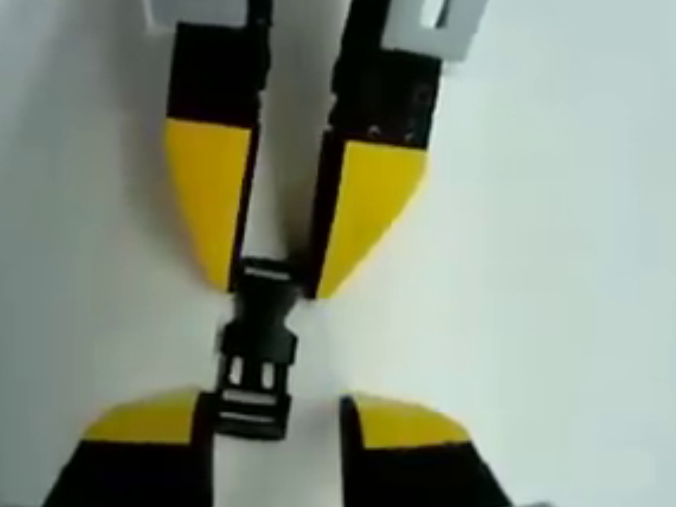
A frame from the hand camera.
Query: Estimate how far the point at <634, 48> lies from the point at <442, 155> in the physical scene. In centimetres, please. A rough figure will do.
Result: That's roughly 14 cm.
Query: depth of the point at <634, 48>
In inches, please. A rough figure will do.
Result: Estimated at 8 in.
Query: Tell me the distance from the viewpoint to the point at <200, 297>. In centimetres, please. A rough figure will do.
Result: Its depth is about 14 cm.
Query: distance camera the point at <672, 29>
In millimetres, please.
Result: It's 225 mm away.
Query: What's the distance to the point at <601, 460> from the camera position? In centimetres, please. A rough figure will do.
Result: I'd say 14 cm.
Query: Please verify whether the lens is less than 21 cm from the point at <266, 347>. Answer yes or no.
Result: Yes
